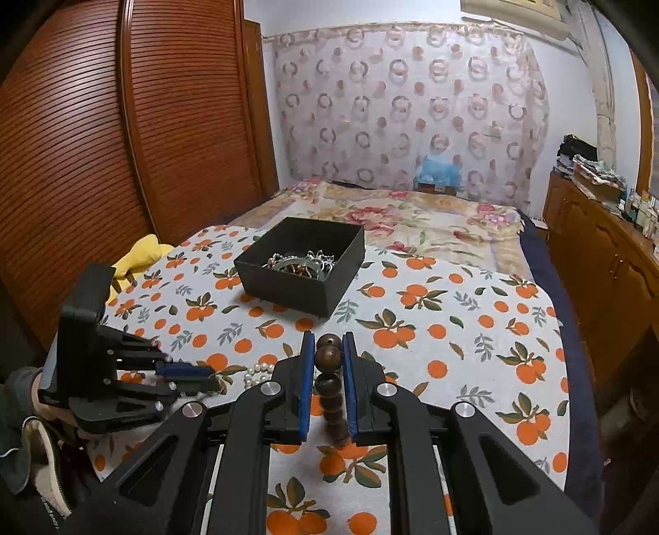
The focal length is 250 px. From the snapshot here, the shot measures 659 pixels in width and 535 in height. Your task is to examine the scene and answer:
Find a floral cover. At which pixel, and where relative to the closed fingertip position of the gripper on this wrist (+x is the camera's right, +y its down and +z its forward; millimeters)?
(412, 218), offset (395, -314, 1001)

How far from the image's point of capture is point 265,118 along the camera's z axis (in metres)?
1.898

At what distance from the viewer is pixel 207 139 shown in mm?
977

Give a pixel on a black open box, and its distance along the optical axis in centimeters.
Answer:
[303, 266], 34.9 centimeters

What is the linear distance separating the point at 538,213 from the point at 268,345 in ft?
7.599

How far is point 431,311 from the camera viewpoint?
279 mm

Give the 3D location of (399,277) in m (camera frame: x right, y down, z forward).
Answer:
(0.096, 0.000, 0.332)

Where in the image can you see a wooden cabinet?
(610, 255)

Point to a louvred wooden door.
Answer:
(82, 165)

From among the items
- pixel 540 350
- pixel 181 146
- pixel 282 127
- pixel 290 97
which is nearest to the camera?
pixel 540 350

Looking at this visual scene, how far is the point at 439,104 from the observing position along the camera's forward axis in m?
1.477

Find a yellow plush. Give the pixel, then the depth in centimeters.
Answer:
(140, 255), 62.0 centimeters

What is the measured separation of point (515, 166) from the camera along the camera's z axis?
1429 mm

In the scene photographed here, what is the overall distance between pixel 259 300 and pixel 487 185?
2030 millimetres

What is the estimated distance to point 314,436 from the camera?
0.182m

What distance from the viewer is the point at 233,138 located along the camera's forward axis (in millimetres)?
1129

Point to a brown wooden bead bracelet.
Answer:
[328, 358]

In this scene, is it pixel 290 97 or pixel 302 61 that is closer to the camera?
pixel 302 61

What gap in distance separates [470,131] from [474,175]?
0.356 meters

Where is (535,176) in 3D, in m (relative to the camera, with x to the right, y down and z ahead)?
(1.656, -0.810, 1.397)

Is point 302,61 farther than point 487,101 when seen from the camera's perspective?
Yes

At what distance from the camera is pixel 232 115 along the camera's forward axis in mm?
1064

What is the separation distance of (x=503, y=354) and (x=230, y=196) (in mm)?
1329
